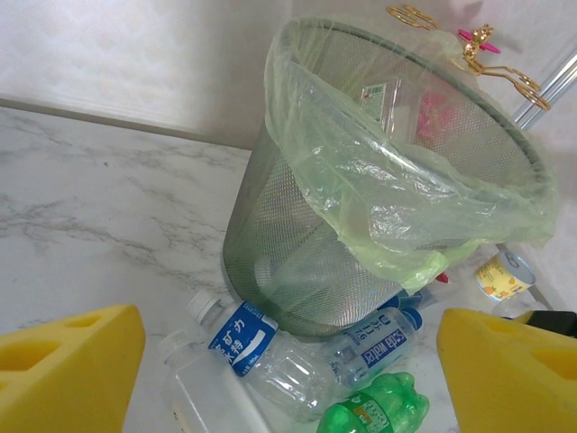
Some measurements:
the green bottle side relative to gripper (left/right) - Right
end effector to the green bottle axial - 141 mm
the green bottle vertical displacement from end effector boresight, wrist camera - 263 mm down
